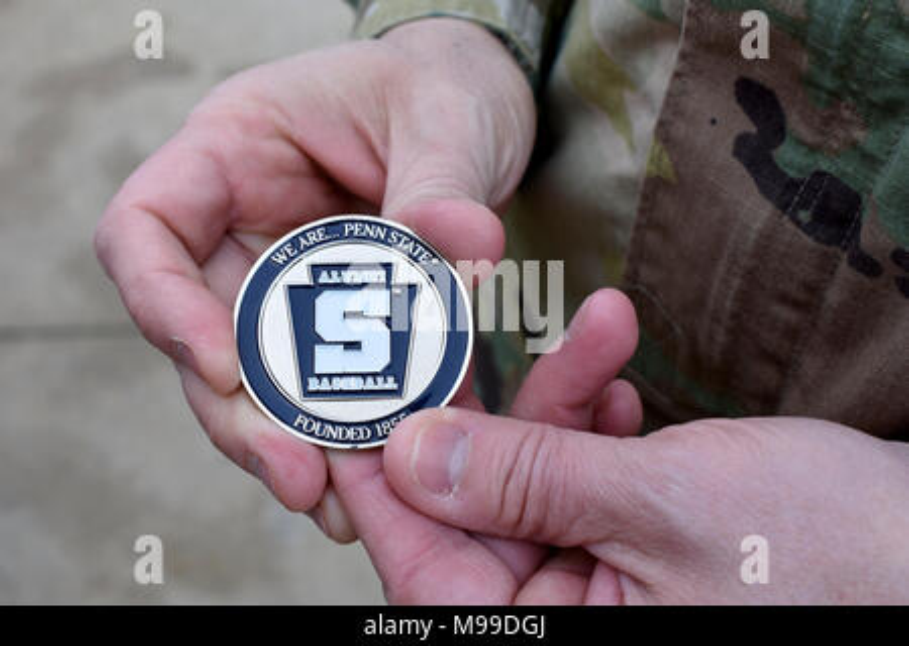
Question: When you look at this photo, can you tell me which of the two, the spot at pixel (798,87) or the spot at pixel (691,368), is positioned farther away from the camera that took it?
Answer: The farther one is the spot at pixel (691,368).

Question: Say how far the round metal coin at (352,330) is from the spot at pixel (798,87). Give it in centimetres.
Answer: I'd say 9.1 cm.

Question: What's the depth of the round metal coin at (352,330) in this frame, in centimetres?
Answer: It's roughly 27.9 cm from the lens.

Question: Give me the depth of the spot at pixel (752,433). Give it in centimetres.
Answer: 25.2 cm from the camera.

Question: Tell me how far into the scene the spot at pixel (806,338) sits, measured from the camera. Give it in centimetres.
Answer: Roughly 27.3 cm.

